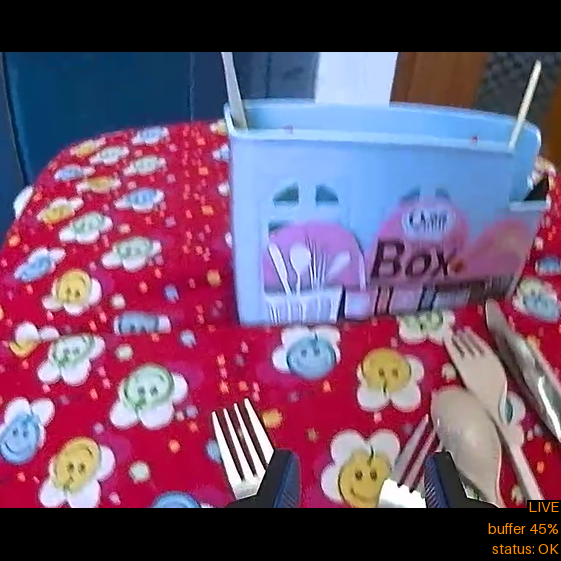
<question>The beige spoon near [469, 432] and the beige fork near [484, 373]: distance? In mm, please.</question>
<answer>40 mm</answer>
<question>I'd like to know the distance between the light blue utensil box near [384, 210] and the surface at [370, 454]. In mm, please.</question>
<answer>118 mm</answer>
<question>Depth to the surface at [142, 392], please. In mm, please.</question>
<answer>219 mm</answer>
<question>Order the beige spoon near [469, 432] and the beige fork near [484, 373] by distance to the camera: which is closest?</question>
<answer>The beige spoon</answer>
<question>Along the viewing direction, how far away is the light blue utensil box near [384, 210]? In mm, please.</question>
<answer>222 mm</answer>
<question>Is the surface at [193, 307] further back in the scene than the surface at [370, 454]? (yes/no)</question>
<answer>Yes</answer>
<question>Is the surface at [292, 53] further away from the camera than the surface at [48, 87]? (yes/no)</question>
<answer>Yes</answer>
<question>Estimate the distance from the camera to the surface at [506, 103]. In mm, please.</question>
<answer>1352 mm</answer>
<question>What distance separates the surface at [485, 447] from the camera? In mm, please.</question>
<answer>180 mm</answer>
